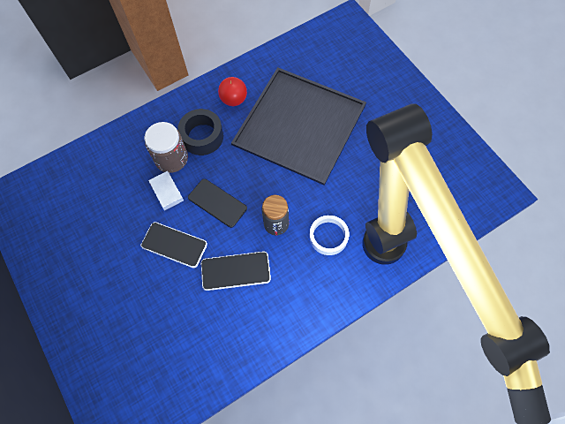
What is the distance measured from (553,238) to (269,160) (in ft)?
4.857

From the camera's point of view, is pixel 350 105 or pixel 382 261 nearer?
pixel 382 261

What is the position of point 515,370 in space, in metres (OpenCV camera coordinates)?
(0.407, 0.277, 0.867)

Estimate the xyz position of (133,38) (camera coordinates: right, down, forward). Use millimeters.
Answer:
(-652, -760, 2170)

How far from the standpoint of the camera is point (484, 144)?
50.89 inches

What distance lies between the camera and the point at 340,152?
127.9 centimetres

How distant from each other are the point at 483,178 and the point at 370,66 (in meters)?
0.440

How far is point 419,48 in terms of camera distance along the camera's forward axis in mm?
2525

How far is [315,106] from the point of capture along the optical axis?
134.4cm

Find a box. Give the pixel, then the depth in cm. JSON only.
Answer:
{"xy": [166, 190], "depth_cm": 123.6}

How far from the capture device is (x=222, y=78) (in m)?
1.390

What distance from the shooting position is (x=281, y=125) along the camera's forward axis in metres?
1.322

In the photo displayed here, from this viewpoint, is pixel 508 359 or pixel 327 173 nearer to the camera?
pixel 508 359

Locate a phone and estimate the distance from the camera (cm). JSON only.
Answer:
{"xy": [174, 245], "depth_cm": 119.3}

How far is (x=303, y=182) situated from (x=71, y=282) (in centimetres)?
60.9

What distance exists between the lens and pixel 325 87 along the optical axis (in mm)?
1359

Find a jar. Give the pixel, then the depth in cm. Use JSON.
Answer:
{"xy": [275, 215], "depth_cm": 110.3}

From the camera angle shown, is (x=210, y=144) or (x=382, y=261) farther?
(x=210, y=144)

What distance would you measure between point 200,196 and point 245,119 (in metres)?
0.248

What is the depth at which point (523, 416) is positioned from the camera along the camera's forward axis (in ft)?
2.830
